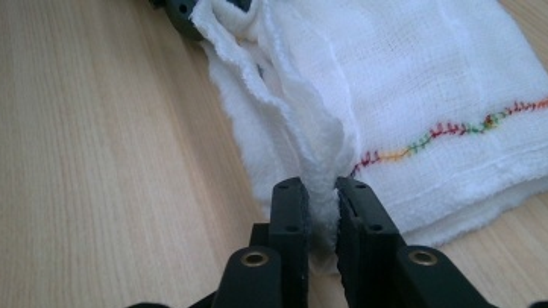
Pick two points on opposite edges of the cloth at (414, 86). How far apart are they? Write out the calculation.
Real size ≈ 12.2 cm
Edges: (242, 151), (527, 45)
Size in pixels = √((527 − 242)² + (151 − 45)²) = 304 px
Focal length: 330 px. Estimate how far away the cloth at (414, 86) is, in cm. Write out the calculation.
Distance from the camera = focal length × real size ÷ size in pixels = 330 × 12.2 ÷ 304 = 13.2 cm
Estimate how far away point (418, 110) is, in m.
0.12
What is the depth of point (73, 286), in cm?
11.5
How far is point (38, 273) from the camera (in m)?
0.12
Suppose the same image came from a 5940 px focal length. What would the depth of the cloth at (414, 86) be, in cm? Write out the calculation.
Distance from the camera = focal length × real size ÷ size in pixels = 5940 × 12.2 ÷ 304 = 238.4 cm
